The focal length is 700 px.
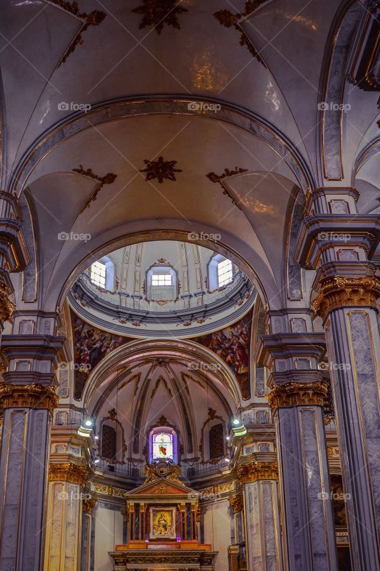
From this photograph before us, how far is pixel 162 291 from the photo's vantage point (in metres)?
29.9

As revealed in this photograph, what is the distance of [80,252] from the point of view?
1711cm

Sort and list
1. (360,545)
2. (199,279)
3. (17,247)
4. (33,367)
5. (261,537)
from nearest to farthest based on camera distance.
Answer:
(360,545) < (17,247) < (33,367) < (261,537) < (199,279)

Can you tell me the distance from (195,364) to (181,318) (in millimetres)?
2058

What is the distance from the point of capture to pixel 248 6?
11777 millimetres

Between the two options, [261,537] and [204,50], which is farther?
[261,537]

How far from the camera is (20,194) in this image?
12.7 m

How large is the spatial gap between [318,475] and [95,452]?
617 inches

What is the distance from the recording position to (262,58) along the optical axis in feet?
41.0

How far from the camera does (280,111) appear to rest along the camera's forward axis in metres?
13.0

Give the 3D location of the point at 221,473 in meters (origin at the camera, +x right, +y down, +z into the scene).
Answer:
(1.31, 7.86, 28.86)

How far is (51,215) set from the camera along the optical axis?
16072 mm

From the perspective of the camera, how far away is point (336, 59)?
39.3 ft

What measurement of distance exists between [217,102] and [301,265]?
362 cm

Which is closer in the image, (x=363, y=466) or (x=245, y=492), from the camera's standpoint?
(x=363, y=466)

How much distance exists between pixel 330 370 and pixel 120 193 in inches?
302

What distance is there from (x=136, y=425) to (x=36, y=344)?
53.9ft

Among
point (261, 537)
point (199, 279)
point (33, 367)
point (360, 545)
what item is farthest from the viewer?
point (199, 279)

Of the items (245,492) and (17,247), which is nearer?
(17,247)

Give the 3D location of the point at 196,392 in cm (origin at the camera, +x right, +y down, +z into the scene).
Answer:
(29, 477, 3078)

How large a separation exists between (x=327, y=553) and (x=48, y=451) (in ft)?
20.0

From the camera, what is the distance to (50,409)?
49.6 ft

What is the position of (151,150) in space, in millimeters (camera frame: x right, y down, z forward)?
(-845, -2938, 15445)
